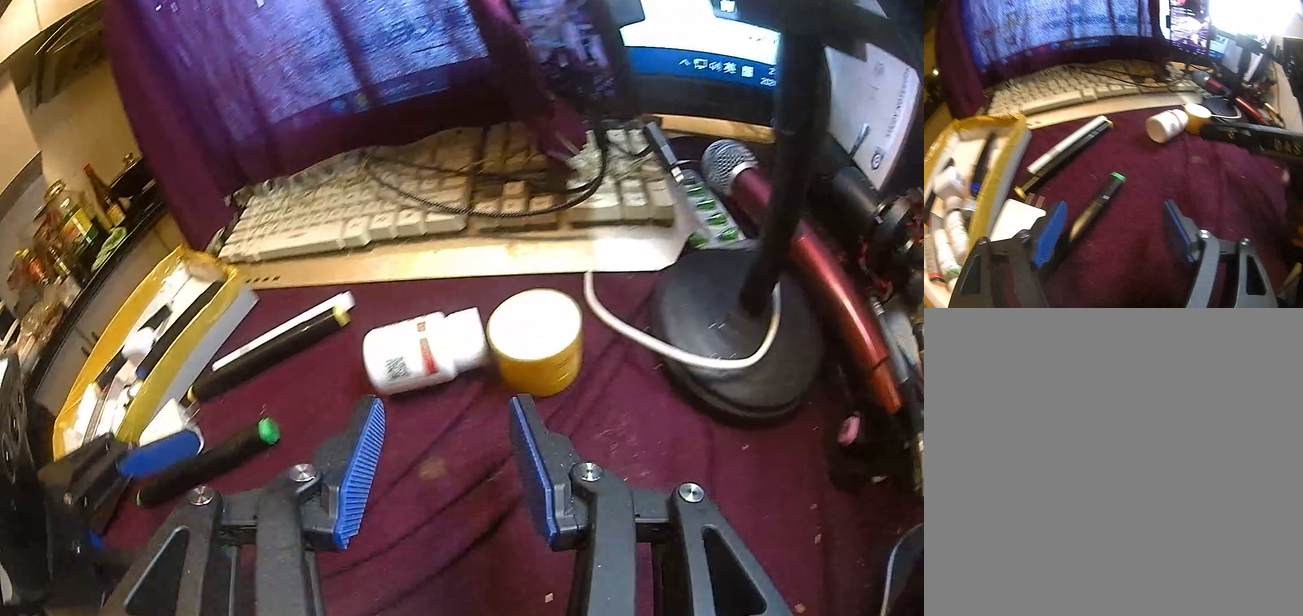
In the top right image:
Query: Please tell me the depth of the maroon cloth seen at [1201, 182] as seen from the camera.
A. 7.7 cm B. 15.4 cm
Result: B.
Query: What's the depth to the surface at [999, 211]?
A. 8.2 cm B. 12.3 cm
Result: B.
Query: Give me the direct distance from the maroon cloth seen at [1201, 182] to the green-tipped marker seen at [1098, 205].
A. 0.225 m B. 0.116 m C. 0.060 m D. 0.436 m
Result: B.
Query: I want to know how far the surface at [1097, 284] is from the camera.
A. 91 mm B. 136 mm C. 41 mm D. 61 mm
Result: A.
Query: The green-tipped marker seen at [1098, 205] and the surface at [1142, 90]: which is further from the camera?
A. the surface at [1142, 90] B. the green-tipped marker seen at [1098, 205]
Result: A.
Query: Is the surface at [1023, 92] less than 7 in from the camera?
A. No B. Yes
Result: A.
